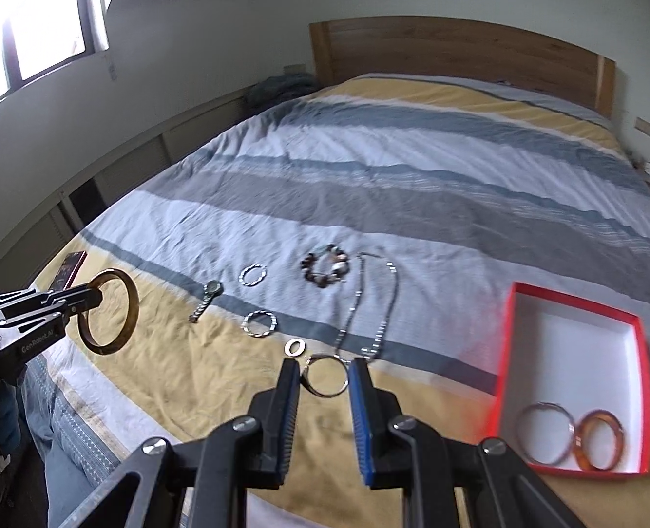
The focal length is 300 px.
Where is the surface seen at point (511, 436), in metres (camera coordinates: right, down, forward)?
(0.177, 0.158, 0.206)

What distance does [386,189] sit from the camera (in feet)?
1.814

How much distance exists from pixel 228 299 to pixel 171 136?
1.436 m

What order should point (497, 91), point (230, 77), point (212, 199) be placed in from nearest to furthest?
1. point (212, 199)
2. point (497, 91)
3. point (230, 77)

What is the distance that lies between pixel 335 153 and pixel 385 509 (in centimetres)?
73.4

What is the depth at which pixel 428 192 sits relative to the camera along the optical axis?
525mm

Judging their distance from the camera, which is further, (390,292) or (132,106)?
(132,106)

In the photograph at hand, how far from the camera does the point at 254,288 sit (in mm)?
395

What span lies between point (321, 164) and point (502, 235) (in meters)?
0.442

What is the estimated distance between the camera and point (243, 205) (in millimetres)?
576

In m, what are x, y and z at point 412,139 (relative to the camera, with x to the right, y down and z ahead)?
(0.246, -0.357, 0.773)

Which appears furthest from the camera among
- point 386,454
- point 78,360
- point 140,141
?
point 140,141

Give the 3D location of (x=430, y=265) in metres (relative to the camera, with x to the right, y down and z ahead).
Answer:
(0.141, 0.001, 0.383)

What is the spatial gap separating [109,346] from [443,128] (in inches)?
39.67

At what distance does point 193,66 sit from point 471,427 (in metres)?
1.926

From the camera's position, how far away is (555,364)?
0.810 feet

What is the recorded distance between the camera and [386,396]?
0.088 metres

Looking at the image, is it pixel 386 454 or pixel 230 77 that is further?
pixel 230 77

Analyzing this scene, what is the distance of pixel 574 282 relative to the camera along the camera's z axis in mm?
320

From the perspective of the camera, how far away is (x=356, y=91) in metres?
1.274

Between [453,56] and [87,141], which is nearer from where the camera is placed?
[87,141]

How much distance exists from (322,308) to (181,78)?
165.0 cm

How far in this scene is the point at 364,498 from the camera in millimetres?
188
